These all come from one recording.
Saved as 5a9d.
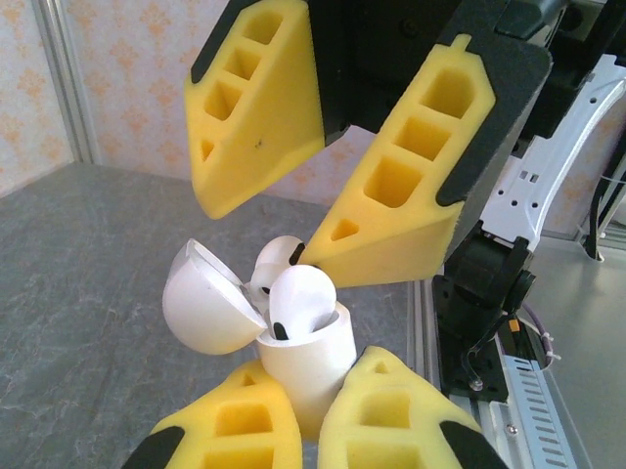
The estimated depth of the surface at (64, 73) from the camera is 739 millimetres.
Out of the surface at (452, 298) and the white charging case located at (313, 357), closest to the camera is the white charging case located at (313, 357).
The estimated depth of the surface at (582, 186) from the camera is 668 millimetres.
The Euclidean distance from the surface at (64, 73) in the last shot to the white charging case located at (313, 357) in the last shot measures 883 millimetres.
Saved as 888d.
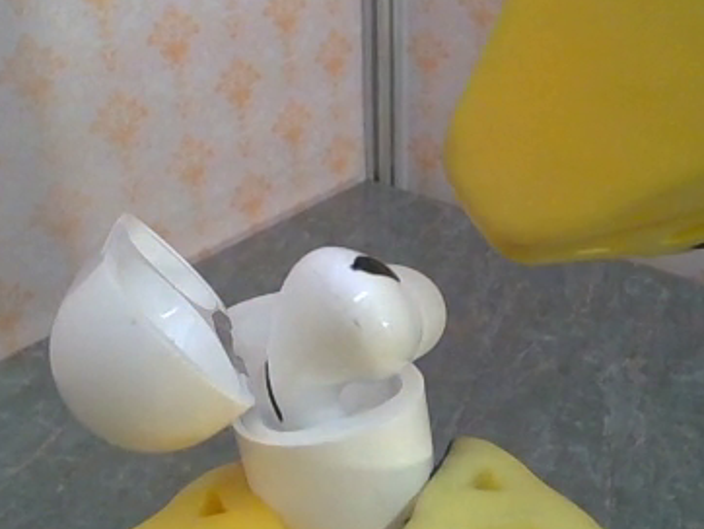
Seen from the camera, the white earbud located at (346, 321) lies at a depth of 76 millimetres.
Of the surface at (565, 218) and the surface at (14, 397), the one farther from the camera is the surface at (14, 397).
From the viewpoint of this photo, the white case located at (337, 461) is 75 millimetres away.
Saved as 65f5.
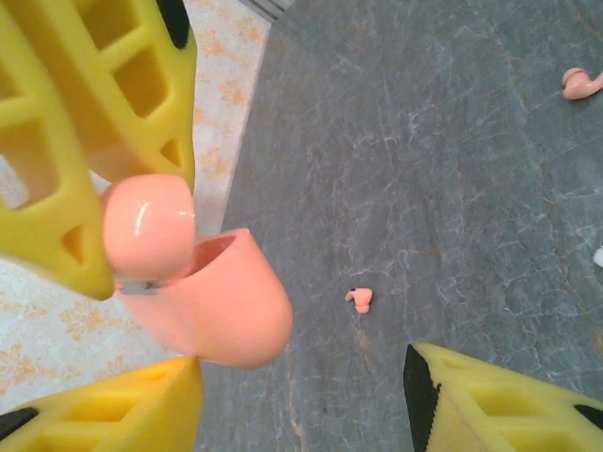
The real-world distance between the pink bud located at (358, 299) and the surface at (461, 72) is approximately 218 millimetres.
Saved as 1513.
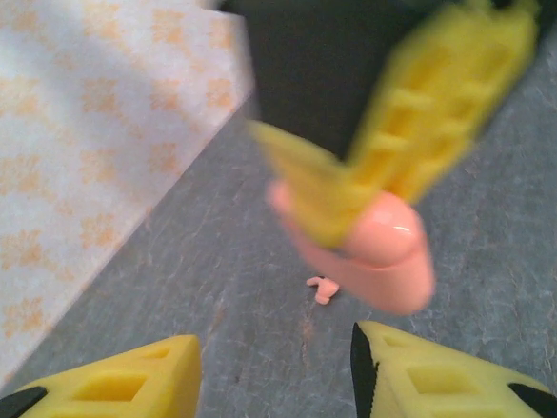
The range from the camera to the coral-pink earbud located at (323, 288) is 312 millimetres.
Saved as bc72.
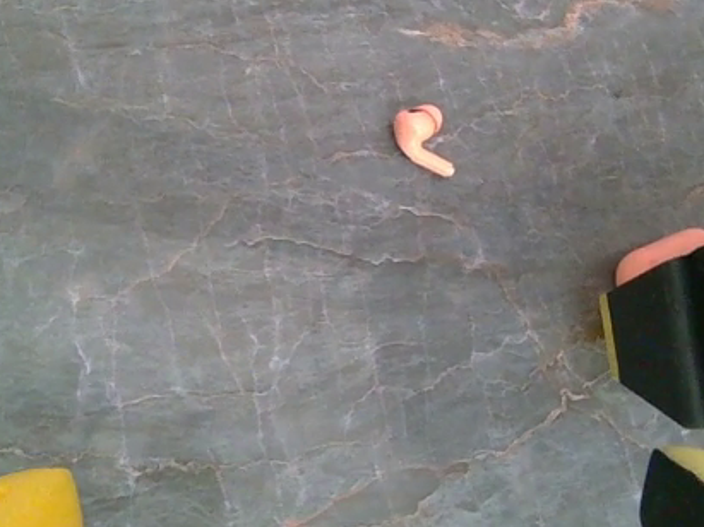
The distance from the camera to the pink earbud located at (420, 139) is 267 millimetres.
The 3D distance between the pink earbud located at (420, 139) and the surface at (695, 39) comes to 197 millimetres.
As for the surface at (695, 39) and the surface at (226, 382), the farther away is the surface at (695, 39).
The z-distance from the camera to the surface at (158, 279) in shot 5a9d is 521 millimetres.
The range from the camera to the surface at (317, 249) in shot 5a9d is 89 millimetres.
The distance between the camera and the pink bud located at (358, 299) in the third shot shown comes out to 324 millimetres.
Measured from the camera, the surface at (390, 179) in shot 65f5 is 352 millimetres away.
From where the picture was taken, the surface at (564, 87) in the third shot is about 244 millimetres away.
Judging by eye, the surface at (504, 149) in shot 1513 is 319 millimetres from the camera.
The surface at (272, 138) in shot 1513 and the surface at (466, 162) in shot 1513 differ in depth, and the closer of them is the surface at (272, 138) in shot 1513.
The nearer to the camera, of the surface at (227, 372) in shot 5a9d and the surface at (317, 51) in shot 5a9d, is the surface at (317, 51) in shot 5a9d.
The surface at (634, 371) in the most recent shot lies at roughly 255 millimetres from the camera.
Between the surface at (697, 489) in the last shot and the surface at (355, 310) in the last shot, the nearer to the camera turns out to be the surface at (697, 489) in the last shot.
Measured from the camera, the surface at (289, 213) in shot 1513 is 112 millimetres away.
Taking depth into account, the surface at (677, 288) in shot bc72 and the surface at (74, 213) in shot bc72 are 204 millimetres apart.
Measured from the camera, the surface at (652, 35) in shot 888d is 62 millimetres away.
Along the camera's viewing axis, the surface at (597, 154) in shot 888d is 68 millimetres out.
